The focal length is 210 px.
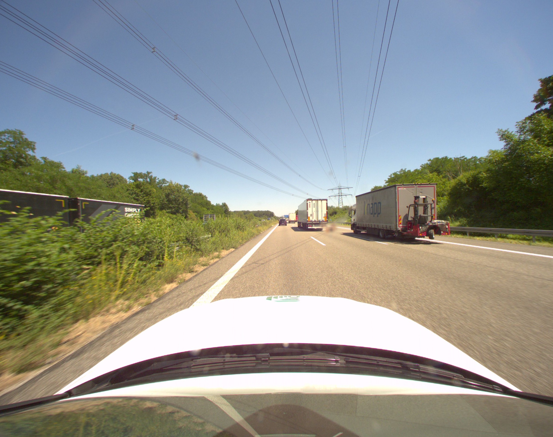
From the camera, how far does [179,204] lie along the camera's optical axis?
5273cm

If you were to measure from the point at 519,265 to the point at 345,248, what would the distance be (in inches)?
232

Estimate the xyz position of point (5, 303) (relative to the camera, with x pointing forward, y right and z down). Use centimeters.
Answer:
(267, -354, 109)

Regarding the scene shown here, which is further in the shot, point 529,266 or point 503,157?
point 503,157

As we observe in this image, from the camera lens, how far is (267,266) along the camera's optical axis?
6603 mm

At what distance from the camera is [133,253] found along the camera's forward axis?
4.66m

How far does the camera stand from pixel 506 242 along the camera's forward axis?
1185cm

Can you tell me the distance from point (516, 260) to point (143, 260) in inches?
452

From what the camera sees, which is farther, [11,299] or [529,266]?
[529,266]

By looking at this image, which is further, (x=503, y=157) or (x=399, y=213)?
(x=503, y=157)

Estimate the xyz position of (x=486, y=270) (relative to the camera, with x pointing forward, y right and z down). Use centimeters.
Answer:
(576, 573, 147)

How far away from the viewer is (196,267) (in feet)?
21.5

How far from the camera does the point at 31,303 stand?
2880 millimetres

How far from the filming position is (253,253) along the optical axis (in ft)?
30.8

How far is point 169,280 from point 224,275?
1362 millimetres

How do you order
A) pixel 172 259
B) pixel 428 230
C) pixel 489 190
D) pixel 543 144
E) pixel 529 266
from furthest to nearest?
1. pixel 489 190
2. pixel 543 144
3. pixel 428 230
4. pixel 529 266
5. pixel 172 259

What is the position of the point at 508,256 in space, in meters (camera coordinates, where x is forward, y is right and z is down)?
(7.79, 8.58, 1.46)

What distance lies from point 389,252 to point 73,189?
34.5 metres

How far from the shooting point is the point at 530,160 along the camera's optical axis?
14.3 m

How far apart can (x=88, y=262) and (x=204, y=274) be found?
8.52ft

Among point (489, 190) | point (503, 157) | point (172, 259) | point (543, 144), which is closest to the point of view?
point (172, 259)

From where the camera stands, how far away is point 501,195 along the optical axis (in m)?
16.7

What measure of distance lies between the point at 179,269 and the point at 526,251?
13509 mm
